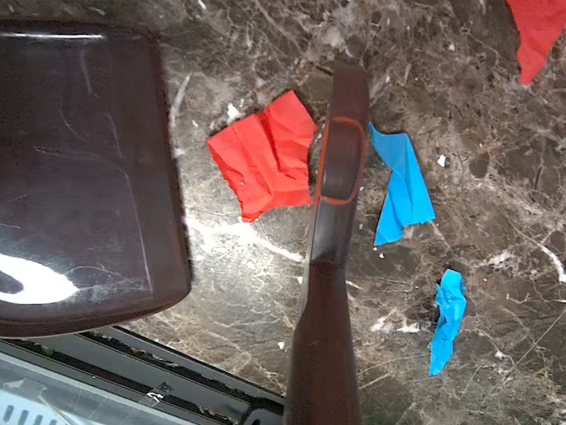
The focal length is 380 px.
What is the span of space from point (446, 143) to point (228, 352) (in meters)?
0.227

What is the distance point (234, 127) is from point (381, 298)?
0.167 meters

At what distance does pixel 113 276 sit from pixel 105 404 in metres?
0.115

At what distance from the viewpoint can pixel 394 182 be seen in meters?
0.267

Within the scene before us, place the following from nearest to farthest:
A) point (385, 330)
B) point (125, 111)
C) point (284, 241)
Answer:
point (125, 111)
point (284, 241)
point (385, 330)

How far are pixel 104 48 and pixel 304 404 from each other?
0.734ft

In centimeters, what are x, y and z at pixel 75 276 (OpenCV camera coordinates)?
(-14.3, 4.3, 27.7)

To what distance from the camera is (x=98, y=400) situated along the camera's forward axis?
0.315 m

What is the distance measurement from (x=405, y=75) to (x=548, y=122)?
0.112 meters

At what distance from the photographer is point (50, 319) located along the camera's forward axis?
28.7cm

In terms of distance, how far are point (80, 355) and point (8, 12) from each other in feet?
0.714

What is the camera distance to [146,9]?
0.238 metres

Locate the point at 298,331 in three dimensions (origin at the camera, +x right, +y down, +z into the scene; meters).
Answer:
(0.005, 0.036, 0.119)

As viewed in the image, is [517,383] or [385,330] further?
[517,383]

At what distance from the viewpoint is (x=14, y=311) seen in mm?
281

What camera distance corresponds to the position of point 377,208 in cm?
27.6

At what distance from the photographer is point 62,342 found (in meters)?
0.300

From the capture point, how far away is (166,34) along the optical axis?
242 mm

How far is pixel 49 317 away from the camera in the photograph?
0.941ft

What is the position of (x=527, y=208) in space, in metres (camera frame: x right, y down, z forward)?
(0.192, -0.003, 0.278)

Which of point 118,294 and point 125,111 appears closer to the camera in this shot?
point 125,111

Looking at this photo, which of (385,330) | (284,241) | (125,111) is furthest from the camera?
(385,330)

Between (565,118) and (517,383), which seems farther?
(517,383)
